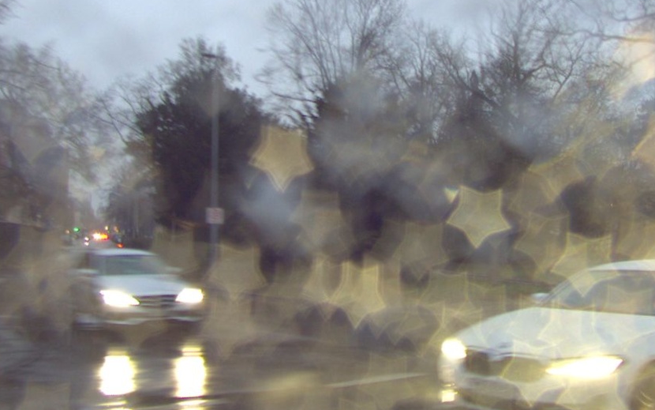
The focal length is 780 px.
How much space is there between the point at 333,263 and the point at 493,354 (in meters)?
24.7

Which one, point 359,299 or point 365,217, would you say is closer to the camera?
point 359,299

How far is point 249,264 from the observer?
95.7 feet

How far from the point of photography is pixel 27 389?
27.4 ft

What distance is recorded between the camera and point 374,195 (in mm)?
34539

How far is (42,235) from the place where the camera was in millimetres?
56982

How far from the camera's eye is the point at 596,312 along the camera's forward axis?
7040mm

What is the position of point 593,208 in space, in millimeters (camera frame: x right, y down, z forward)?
(19796, 300, 59281)

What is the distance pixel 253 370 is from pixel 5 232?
33413 mm

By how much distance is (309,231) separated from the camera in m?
30.9

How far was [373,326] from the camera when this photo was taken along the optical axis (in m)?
26.7

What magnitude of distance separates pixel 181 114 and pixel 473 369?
37866 millimetres

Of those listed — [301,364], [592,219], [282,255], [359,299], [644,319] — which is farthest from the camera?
[592,219]

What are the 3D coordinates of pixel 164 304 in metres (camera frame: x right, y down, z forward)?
(-2.97, 1.75, 14.12)

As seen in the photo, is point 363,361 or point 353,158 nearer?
point 363,361

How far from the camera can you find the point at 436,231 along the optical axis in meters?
34.4

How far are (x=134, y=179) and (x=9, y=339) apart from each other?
32843 mm

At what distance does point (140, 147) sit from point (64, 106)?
2199cm

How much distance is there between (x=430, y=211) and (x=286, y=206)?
8052mm

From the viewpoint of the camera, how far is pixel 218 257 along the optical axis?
31.8 m

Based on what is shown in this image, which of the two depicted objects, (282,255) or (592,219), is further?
(592,219)

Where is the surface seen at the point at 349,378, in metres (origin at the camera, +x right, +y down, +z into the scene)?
(0.26, 1.97, 9.20)

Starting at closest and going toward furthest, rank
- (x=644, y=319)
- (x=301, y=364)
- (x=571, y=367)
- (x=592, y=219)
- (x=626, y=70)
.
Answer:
(x=571, y=367), (x=644, y=319), (x=301, y=364), (x=626, y=70), (x=592, y=219)
